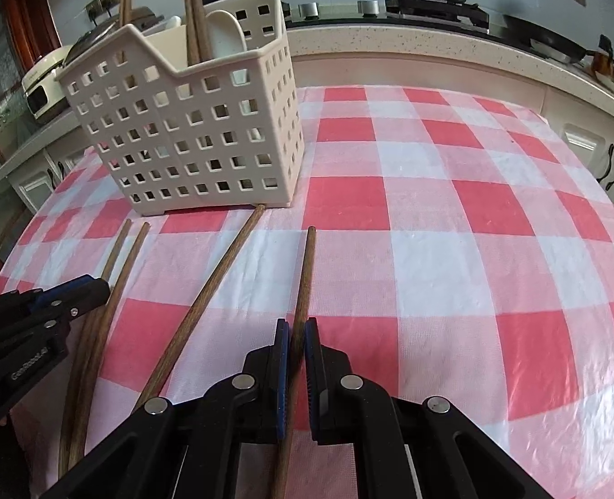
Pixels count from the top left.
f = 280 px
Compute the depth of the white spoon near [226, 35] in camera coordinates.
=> 5.8 inches
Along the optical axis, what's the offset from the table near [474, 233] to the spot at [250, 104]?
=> -0.9 inches
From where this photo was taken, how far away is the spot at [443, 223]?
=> 6.5 inches
